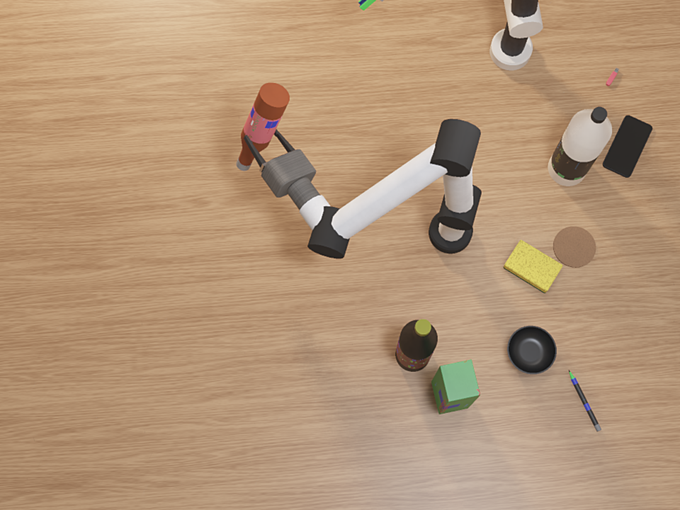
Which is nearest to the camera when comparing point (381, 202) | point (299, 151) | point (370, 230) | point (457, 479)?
point (381, 202)

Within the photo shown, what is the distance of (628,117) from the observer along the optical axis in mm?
2386

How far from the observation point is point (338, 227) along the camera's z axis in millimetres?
1951

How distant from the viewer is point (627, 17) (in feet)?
8.083

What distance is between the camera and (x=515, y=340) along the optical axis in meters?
2.244

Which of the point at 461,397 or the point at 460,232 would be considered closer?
the point at 461,397

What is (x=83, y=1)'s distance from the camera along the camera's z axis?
8.130ft

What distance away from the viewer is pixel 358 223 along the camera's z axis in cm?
193.8

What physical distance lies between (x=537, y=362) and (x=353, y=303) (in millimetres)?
419

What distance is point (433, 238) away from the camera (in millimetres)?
2283

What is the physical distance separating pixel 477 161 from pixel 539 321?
15.54 inches

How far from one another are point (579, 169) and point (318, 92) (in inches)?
24.57

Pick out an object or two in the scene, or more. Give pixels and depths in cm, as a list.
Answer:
- bottle (263, 121): 199.0 cm
- sponge (533, 266): 227.3 cm

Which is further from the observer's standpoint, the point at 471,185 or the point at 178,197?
the point at 178,197

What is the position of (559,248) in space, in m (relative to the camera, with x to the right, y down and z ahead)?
(0.489, -0.013, 2.307)

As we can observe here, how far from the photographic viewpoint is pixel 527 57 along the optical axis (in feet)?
7.871

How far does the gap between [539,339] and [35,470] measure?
1111 millimetres

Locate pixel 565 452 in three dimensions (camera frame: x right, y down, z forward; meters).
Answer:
(0.478, 0.418, 2.191)
